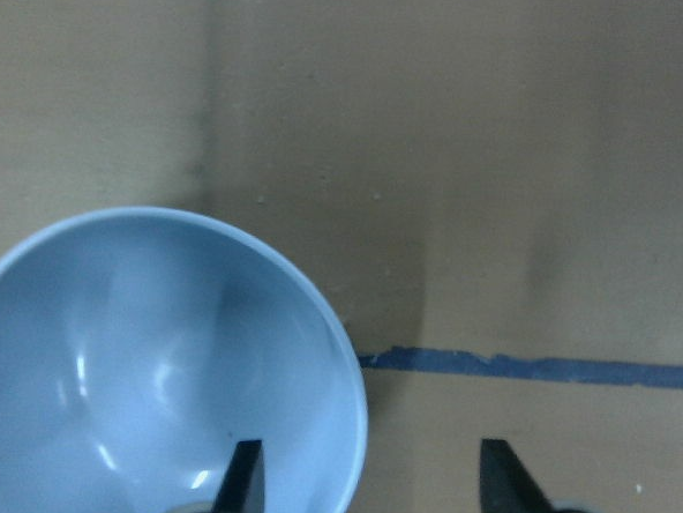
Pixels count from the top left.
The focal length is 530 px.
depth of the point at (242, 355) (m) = 0.212
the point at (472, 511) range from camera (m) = 0.235
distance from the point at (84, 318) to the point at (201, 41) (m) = 0.114
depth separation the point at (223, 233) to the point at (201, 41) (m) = 0.030
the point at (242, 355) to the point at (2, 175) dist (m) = 0.121
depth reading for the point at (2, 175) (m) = 0.214
